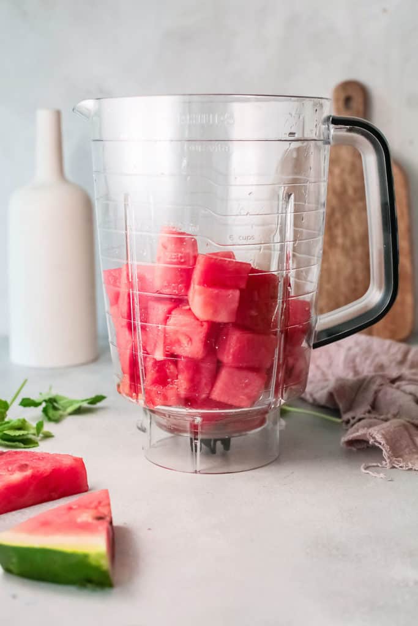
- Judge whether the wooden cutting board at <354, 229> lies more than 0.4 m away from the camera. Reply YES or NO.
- YES
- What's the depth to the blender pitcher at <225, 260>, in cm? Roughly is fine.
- about 71 cm
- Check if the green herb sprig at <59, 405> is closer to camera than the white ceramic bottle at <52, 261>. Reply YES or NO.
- YES
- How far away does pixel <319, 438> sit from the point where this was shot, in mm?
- about 835 mm
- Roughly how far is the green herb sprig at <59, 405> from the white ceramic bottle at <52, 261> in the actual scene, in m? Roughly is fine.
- about 0.18 m
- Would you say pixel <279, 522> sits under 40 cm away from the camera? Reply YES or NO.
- NO
